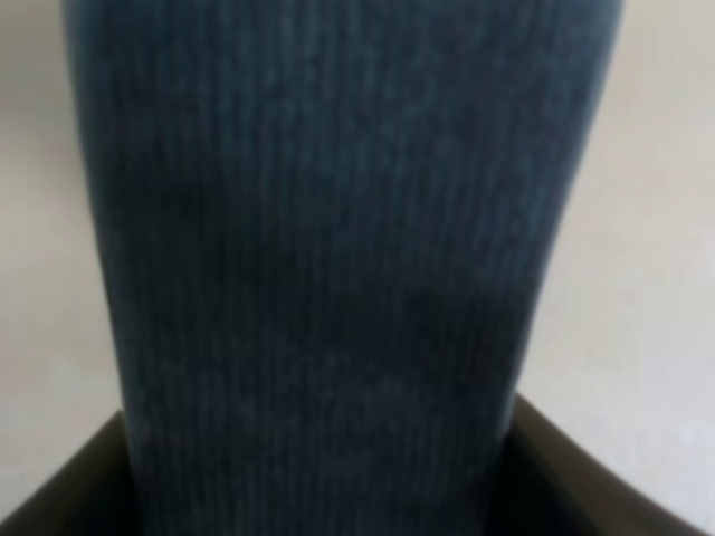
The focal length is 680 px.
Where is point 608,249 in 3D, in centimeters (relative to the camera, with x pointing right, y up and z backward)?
(7.6, 1.0, -21.5)

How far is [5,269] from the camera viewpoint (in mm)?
215

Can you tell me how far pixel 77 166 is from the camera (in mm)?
201

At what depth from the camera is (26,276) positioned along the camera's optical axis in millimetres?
216

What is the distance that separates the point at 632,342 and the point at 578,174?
64 millimetres

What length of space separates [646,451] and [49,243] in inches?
8.45

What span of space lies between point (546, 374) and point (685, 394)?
0.050 metres

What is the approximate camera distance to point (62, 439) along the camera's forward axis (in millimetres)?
244

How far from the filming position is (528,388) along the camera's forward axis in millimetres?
237

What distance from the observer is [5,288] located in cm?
21.8

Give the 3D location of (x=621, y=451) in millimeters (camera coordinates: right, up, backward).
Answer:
(93, -61, -250)

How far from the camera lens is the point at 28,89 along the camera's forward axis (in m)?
0.191

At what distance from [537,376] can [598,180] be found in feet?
0.231

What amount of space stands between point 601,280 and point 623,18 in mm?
79

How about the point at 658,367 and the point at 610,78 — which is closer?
the point at 610,78

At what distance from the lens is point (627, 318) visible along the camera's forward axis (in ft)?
0.743

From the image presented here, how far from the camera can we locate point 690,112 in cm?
19.7

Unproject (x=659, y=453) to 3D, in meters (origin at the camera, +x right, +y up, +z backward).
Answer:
(0.107, -0.062, -0.251)

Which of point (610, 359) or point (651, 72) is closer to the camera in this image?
point (651, 72)

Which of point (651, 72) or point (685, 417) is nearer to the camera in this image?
point (651, 72)
